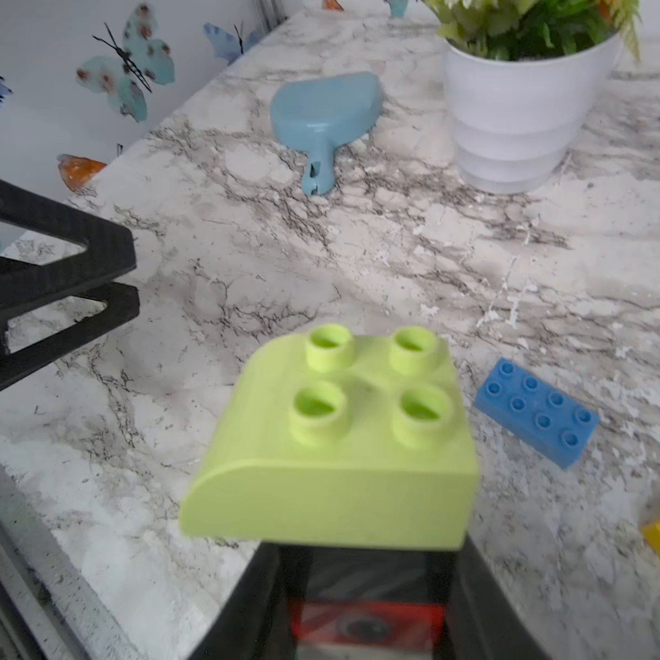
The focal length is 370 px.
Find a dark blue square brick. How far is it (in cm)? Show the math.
Position in the image: (549, 420)
Edges: (519, 437), (553, 387)
Span in the image = sqrt((553 - 519)^2 + (437 - 387)^2) = 60 px
Physical span ≈ 3.5 cm
Depth = focal length * physical span / span in the image = 370 * 3.5 / 60 = 21.6 cm
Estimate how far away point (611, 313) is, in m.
0.27
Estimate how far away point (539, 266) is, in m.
0.30
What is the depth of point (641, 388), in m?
0.24
